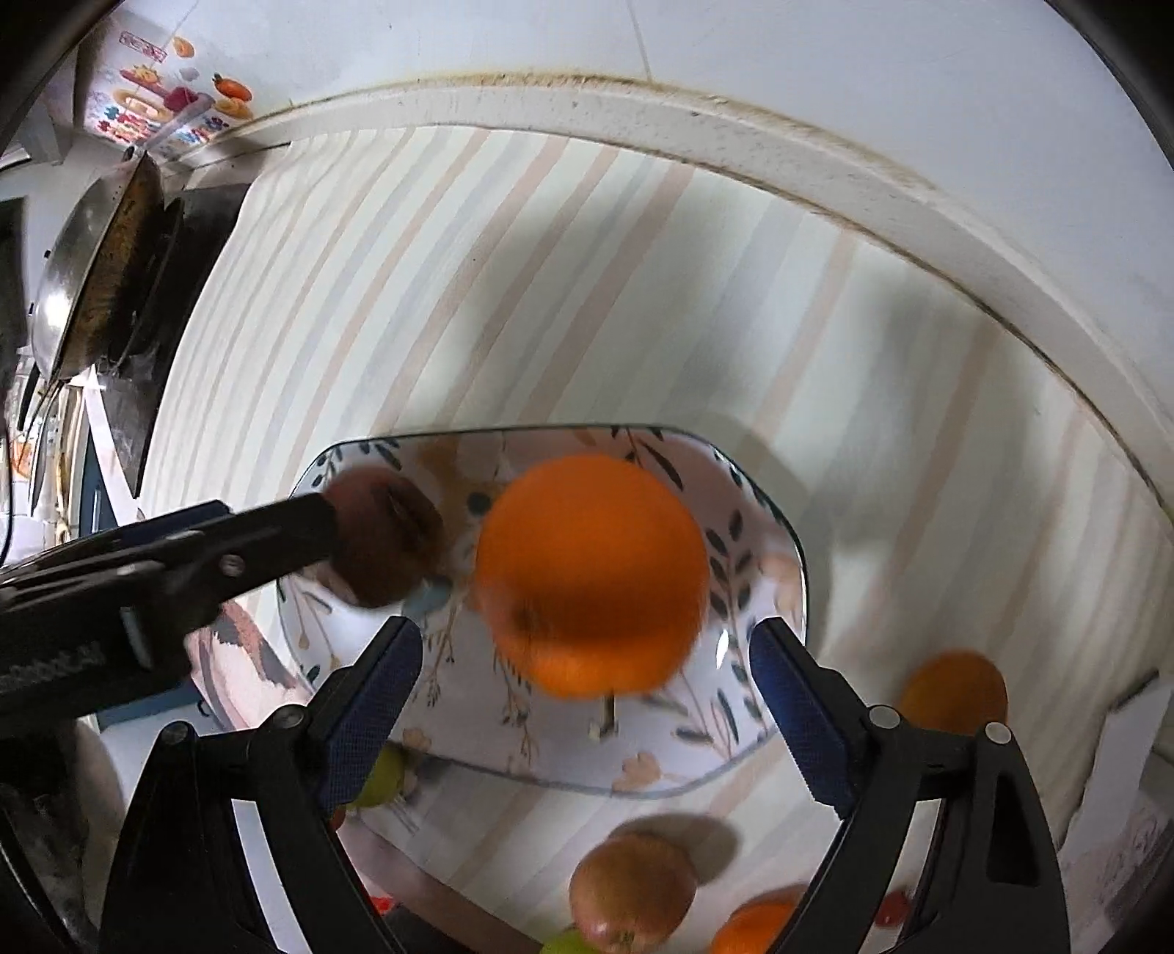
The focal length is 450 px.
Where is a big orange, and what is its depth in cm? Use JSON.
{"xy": [594, 573], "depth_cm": 11.4}
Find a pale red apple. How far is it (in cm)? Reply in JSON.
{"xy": [630, 887], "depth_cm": 14.3}
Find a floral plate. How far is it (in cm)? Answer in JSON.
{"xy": [771, 573], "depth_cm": 15.8}
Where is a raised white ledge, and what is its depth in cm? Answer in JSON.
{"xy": [807, 161], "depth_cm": 14.5}
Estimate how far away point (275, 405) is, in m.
0.262
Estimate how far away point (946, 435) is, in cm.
15.6
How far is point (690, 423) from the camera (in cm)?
18.9
